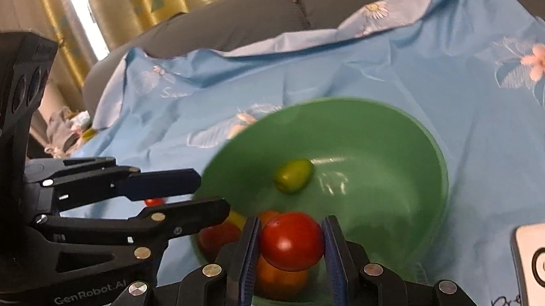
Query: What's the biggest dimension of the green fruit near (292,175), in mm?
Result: 47 mm
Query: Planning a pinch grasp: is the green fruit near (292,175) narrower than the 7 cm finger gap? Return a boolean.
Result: true
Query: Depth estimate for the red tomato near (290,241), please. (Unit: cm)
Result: 10 cm
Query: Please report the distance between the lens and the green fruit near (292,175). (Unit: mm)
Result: 261 mm
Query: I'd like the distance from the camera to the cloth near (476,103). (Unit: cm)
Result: 31 cm
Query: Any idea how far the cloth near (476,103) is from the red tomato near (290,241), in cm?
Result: 38 cm
